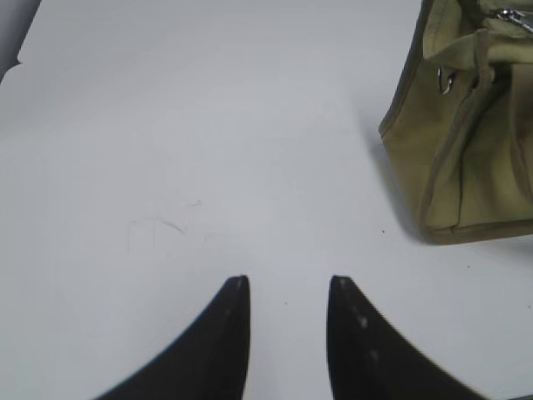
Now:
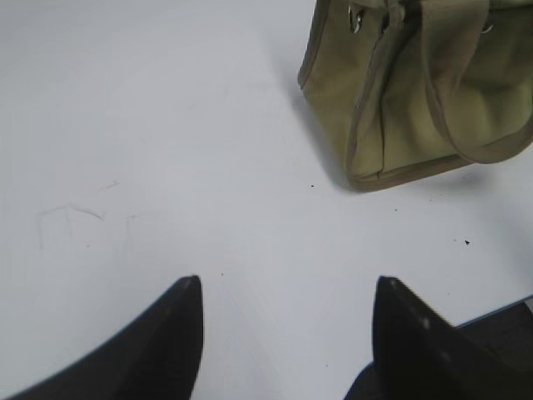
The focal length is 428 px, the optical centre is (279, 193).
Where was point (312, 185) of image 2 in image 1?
[383, 231]
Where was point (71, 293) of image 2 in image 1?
[148, 298]
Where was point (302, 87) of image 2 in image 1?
[382, 137]
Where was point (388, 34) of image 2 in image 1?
[476, 93]
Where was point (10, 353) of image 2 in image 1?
[87, 344]
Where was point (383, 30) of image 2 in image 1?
[471, 89]
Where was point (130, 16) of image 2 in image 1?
[232, 61]
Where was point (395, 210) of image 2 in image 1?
[467, 267]
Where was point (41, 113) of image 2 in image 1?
[146, 137]
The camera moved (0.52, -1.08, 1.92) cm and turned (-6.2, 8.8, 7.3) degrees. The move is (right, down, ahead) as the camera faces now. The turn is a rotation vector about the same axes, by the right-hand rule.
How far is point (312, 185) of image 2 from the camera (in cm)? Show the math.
In image 1: (383, 231)
Lens distortion: small
With the camera's turn undone = (383, 231) rotated by (6.2, -8.8, -7.3) degrees = (316, 175)
Parallax in y = 175 - 185 = -10 px
Pixels from centre = 175 - 193 = -18 px
Depth = (focal length * move down - pixels from centre * move ahead) / parallax = (428 * (-1.08) - (-18) * 1.92) / (-10) = (-462.24 - (-34.56)) / (-10) = -427.68 / (-10) = 42.8 cm
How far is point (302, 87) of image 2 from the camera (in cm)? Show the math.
In image 1: (382, 137)
Lens distortion: small
With the camera's turn undone = (382, 137) rotated by (6.2, -8.8, -7.3) degrees = (305, 82)
Parallax in y = 82 - 87 = -5 px, too small to triangulate
Depth by eye: about 46.7 cm
